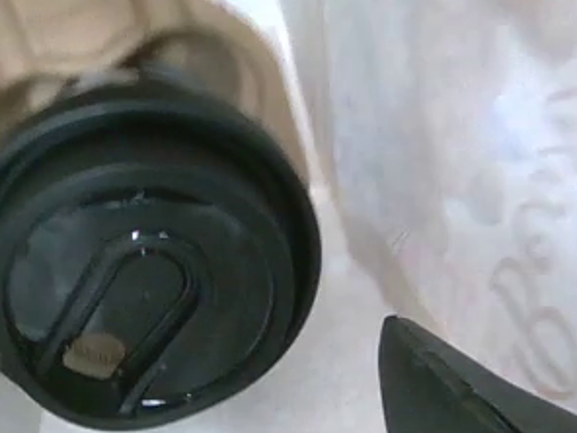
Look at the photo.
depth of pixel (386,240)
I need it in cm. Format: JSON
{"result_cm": 35.6}
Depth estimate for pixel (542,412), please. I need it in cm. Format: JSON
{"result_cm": 9.9}
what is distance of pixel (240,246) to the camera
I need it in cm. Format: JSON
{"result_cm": 19.7}
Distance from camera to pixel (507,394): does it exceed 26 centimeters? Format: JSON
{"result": false}
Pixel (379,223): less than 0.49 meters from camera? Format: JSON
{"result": true}
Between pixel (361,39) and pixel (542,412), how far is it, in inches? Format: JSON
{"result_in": 9.5}
